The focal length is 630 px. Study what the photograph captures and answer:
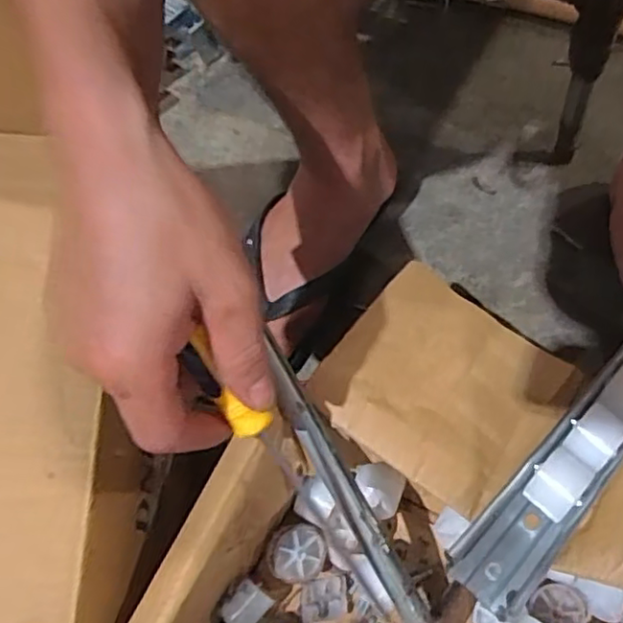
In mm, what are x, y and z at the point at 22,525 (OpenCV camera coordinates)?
(-131, 103, 341)

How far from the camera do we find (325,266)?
49.7cm

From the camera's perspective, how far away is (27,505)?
34.5 centimetres

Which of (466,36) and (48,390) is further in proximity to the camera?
(466,36)

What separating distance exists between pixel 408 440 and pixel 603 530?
0.122 metres

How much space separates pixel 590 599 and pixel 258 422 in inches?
9.60

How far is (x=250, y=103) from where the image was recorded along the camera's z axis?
2.245 feet

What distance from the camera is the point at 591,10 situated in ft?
1.399

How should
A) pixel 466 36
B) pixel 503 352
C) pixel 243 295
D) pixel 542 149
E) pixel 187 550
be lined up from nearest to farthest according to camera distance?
pixel 243 295 < pixel 187 550 < pixel 503 352 < pixel 542 149 < pixel 466 36

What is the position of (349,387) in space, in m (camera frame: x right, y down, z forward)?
(0.027, 0.045, 0.373)

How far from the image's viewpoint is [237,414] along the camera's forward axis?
1.012 feet

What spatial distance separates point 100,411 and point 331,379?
12.1 centimetres

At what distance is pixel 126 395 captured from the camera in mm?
267

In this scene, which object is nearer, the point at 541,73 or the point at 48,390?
the point at 48,390

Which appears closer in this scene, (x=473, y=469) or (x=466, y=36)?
(x=473, y=469)

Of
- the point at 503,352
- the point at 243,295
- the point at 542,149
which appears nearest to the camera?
the point at 243,295

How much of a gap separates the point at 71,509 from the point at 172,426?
9.8 cm

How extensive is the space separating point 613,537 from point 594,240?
0.288m

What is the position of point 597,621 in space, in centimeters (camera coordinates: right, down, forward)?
(18.3, 19.8, 36.7)

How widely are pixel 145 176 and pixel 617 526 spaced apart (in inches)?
11.61

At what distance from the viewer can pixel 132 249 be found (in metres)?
0.256

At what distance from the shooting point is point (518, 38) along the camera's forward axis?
0.661 meters

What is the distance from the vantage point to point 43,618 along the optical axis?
0.320 meters
